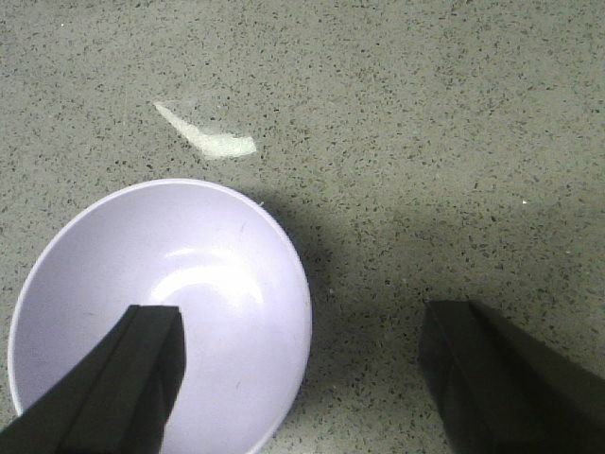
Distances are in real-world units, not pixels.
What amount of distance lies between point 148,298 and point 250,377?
70mm

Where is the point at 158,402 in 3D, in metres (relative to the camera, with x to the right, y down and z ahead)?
(-0.028, 0.036, 0.090)

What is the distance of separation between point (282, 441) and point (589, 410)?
19.0 centimetres

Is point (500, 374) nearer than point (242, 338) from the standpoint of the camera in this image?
Yes

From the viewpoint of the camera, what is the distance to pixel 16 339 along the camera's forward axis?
20.6 centimetres

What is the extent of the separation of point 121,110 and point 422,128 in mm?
195

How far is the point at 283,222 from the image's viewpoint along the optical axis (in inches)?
10.72

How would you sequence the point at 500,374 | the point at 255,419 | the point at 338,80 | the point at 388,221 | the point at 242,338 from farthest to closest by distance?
the point at 338,80 → the point at 388,221 → the point at 242,338 → the point at 255,419 → the point at 500,374

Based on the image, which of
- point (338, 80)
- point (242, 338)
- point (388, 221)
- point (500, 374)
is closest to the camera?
point (500, 374)

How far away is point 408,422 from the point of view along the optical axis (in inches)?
9.07

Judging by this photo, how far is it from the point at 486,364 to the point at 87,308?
0.666 feet

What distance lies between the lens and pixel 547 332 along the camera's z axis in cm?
23.6

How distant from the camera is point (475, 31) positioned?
29.9 cm

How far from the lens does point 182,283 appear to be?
0.250 metres

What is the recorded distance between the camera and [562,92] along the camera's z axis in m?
0.278

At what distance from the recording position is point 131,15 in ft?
1.113

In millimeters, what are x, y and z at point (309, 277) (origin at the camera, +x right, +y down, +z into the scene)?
(3, 36, 259)

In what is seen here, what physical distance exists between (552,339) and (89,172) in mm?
281

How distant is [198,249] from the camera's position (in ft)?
0.816

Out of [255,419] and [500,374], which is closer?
[500,374]

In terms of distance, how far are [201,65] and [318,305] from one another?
0.587 feet

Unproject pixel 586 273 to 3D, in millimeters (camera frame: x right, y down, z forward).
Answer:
(144, 31, 242)

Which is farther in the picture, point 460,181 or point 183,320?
point 460,181
